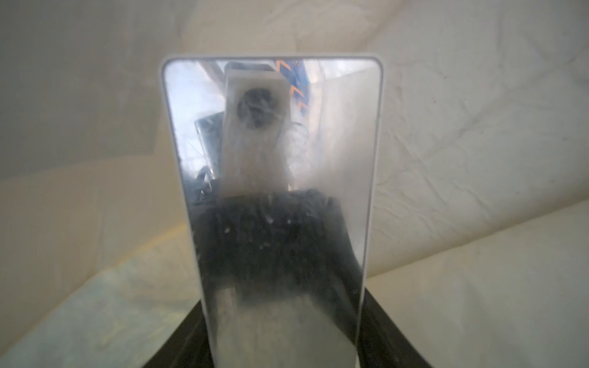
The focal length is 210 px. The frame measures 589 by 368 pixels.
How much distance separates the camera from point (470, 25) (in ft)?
0.282

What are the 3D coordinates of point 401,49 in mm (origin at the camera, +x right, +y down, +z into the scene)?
(52, -56, 95)

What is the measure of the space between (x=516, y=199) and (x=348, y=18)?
0.109m

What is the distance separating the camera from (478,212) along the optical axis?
4.00 inches

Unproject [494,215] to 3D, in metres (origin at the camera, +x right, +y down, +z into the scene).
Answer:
(0.099, 0.016, 0.100)

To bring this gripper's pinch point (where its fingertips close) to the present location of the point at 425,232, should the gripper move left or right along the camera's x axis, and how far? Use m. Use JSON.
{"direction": "right", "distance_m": 0.075}

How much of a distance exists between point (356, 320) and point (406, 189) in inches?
2.75

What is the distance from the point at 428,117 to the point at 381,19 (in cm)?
4.7

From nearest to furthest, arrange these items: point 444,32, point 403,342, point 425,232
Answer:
1. point 403,342
2. point 444,32
3. point 425,232

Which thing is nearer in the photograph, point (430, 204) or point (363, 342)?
point (363, 342)

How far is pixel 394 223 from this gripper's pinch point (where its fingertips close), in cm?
7.0

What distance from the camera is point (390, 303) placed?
11.9cm

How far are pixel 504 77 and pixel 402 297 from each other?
0.109m

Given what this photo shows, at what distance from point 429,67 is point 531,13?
35 millimetres

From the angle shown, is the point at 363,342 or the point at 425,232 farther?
the point at 425,232

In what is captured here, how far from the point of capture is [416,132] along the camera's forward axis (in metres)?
0.102

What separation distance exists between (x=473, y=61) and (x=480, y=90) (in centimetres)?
1.2

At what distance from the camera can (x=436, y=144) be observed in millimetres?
100

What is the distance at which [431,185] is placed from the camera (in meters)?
0.106

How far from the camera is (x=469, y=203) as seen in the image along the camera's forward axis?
0.102 meters

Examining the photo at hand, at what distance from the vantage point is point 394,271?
4.89 inches

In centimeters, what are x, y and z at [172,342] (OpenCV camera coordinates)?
(-3.6, 4.8, 6.5)

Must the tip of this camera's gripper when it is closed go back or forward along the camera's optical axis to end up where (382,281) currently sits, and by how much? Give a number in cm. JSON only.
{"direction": "forward", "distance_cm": 3.2}

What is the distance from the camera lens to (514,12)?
81 millimetres

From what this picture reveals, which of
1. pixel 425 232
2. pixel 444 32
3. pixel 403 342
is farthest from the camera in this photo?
pixel 425 232

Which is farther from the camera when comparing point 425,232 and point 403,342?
point 425,232

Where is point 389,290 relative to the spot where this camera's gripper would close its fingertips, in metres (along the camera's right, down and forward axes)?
(0.059, 0.011, 0.027)
